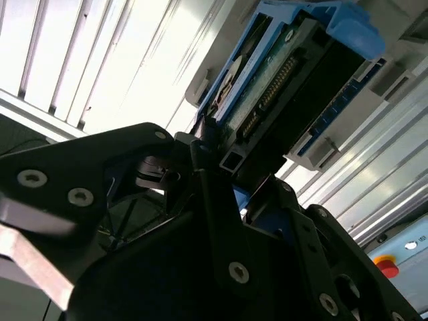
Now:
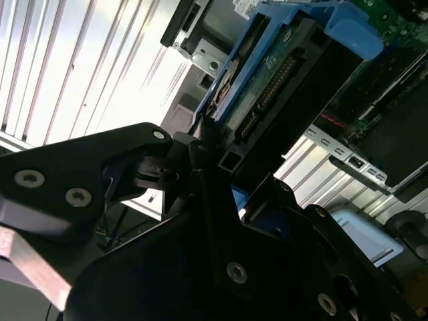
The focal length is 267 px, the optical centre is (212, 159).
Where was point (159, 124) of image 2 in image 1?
[208, 47]
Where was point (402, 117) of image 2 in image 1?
out of view
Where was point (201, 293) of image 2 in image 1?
on the gripper
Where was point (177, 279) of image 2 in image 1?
on the gripper
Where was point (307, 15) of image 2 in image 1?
on the gripper
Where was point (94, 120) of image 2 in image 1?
[101, 43]
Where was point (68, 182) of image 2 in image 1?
on the gripper
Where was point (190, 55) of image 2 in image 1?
out of view
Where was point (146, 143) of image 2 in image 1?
on the gripper
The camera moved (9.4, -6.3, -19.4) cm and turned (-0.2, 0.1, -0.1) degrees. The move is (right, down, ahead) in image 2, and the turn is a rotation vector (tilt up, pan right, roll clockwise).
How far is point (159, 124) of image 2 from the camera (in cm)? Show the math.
Match in image 1: (208, 47)
Lens distortion: small
With the camera's turn undone = (208, 47) rotated by (0.2, -0.1, 0.1) degrees = (208, 46)
Parallax in y = 46 - 124 = -78 px
Pixels from centre = 46 - 159 = -113 px
Depth = (focal length × move down - pixels from centre × move ahead) / parallax = (267 × (-6.3) - (-113) × (-19.4)) / (-78) = (-1682.1 - 2192.2) / (-78) = -3874.3 / (-78) = 49.7 cm
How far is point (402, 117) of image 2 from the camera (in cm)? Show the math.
Match in image 1: out of view, so can't triangulate
Estimated depth ≈ 40.5 cm
